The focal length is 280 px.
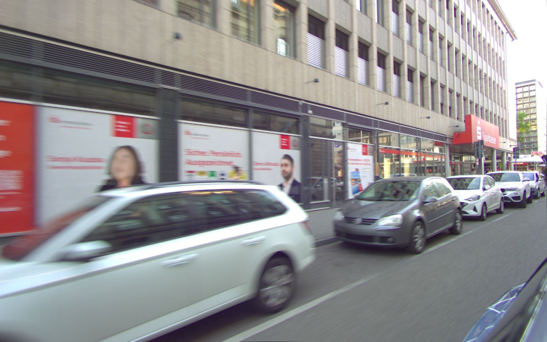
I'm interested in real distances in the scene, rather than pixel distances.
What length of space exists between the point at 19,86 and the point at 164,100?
11.4 ft

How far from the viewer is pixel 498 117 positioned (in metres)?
30.4

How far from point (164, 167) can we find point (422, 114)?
1599 centimetres

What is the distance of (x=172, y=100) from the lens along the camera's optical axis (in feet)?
23.9

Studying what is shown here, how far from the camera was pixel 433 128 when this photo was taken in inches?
718

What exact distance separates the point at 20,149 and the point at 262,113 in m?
7.00

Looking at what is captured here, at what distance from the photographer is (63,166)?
5796 millimetres

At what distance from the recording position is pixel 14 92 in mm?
7429

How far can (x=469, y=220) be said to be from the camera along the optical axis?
904 centimetres

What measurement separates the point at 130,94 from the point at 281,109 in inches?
180

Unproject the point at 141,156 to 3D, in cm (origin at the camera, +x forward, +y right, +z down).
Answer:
(678, -308, -27)

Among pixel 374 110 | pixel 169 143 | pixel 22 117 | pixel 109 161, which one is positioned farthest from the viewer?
pixel 374 110

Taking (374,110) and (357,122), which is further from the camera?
(374,110)

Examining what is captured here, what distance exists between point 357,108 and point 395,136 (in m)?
4.91

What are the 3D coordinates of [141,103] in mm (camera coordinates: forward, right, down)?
(8646, -3913, -1904)

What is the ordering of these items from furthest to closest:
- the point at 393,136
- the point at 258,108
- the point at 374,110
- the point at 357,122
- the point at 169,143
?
the point at 393,136 > the point at 374,110 > the point at 357,122 > the point at 258,108 > the point at 169,143

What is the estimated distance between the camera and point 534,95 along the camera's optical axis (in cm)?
5259

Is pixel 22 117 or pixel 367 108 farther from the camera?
pixel 367 108

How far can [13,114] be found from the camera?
5303mm

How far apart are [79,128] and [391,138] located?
49.2ft

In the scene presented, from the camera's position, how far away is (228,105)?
9.09 m

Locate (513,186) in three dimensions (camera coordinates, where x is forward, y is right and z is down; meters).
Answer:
(12.28, 10.59, 0.80)

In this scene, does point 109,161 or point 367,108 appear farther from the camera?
point 367,108
